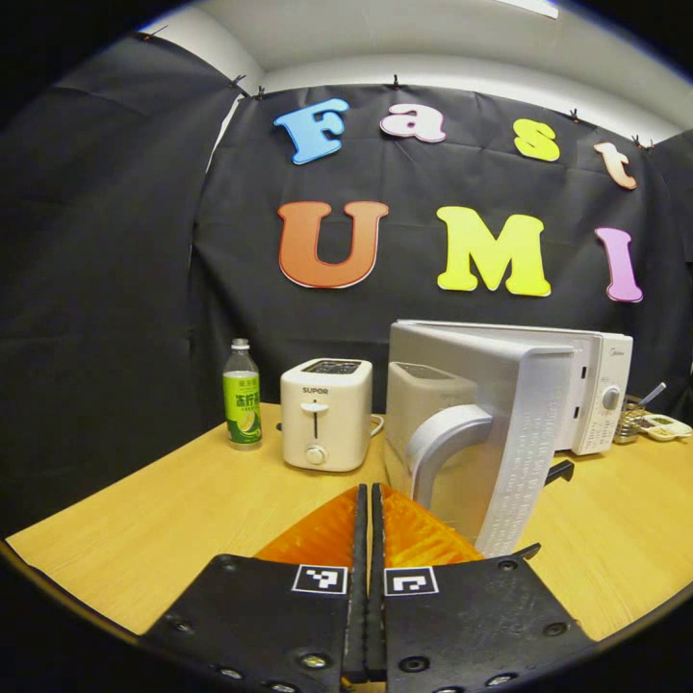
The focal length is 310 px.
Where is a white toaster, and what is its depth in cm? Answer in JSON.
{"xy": [327, 383], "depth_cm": 38.8}
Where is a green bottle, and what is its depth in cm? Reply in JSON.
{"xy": [242, 376], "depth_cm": 43.2}
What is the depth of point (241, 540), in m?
0.229
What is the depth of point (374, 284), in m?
0.770
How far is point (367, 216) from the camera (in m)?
0.764
